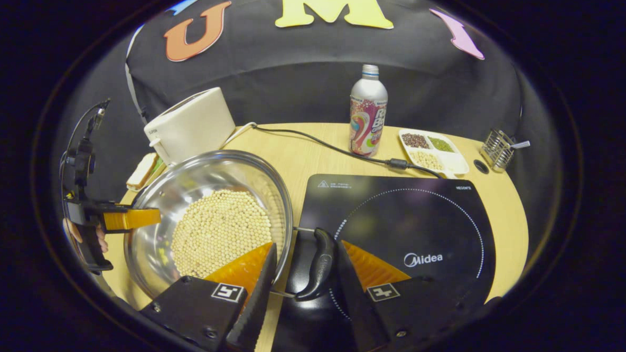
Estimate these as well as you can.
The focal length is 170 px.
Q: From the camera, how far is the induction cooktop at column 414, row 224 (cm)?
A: 16.5 cm.
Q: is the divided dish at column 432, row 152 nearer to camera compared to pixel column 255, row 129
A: Yep.
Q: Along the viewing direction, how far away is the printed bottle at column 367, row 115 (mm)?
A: 271 mm.
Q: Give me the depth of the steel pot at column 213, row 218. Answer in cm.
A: 21.7 cm.
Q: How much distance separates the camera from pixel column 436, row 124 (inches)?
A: 19.3 in.
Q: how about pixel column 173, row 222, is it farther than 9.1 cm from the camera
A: Yep.
